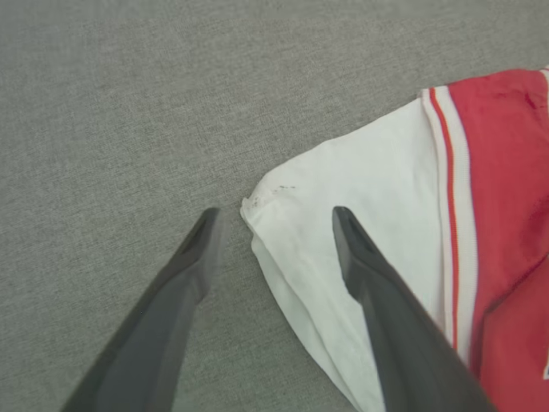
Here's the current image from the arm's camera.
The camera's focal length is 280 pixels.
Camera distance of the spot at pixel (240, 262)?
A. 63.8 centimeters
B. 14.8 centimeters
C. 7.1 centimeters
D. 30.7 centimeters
B.
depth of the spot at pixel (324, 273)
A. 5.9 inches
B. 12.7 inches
A.
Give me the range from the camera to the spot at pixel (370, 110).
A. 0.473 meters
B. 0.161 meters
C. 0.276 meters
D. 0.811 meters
B.
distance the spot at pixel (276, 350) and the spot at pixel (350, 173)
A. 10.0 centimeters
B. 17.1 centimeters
A.
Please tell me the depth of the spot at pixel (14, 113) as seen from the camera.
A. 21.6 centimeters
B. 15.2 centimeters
B.
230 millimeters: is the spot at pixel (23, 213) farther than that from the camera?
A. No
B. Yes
A.
